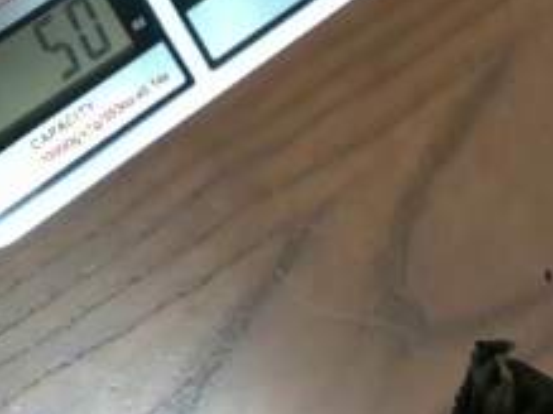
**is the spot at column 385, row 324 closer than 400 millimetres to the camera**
yes

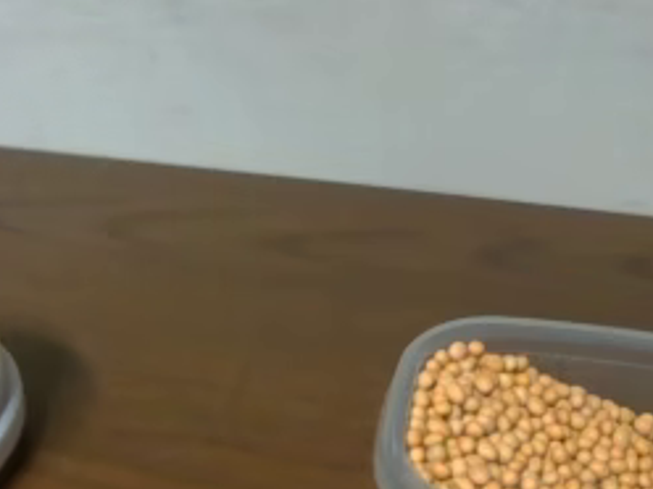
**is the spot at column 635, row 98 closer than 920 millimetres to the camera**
yes

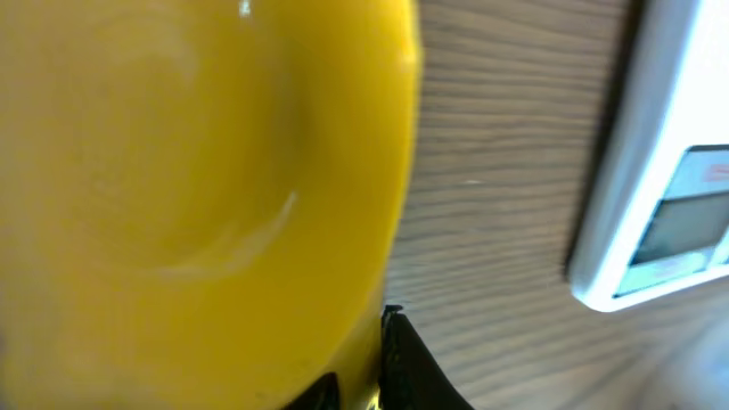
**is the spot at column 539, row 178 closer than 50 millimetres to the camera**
no

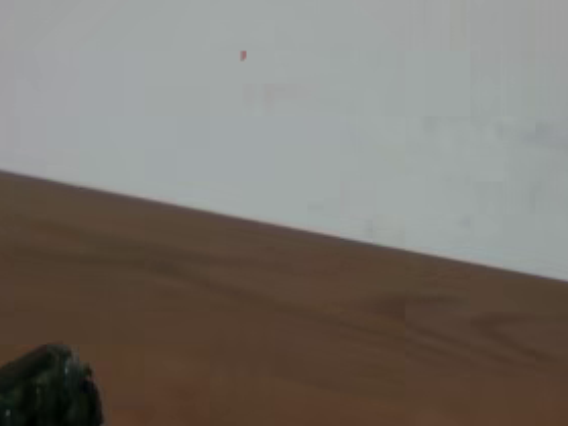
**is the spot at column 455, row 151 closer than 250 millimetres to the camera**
no

